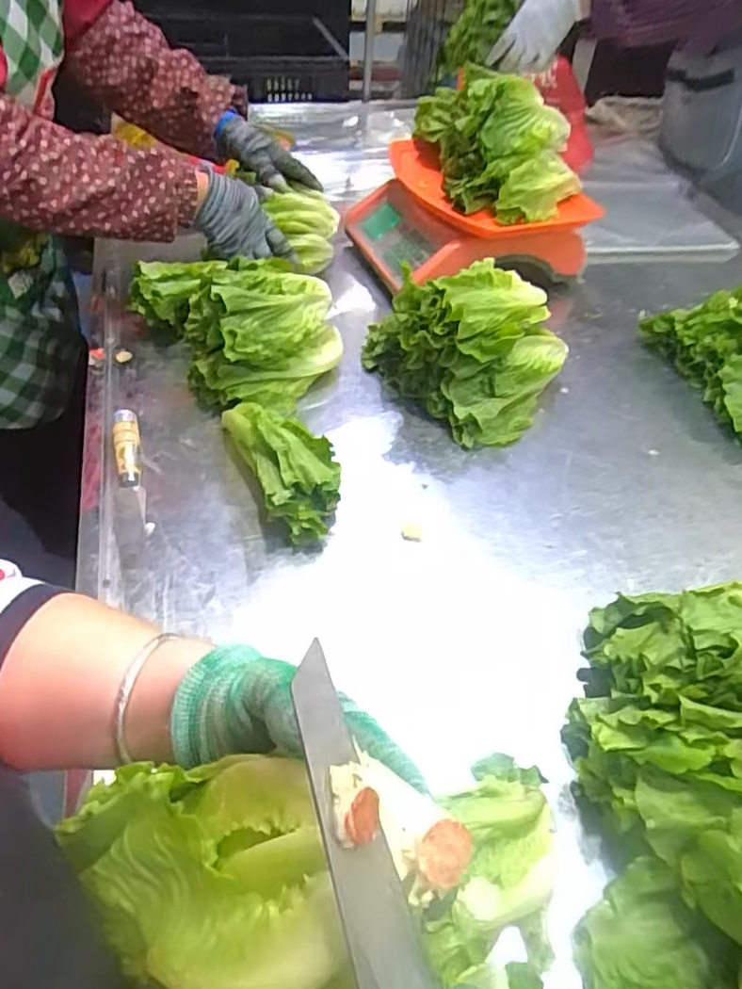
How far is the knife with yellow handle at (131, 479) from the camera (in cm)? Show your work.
Edges: (128, 409), (139, 534)
True size ≈ 12.3 cm
Apparent size = √((139 - 128)² + (534 - 409)²) = 125 px
Focal length ≈ 630 px
Distance = focal length × true size / apparent size = 630 × 12.3 / 125 = 62.0 cm
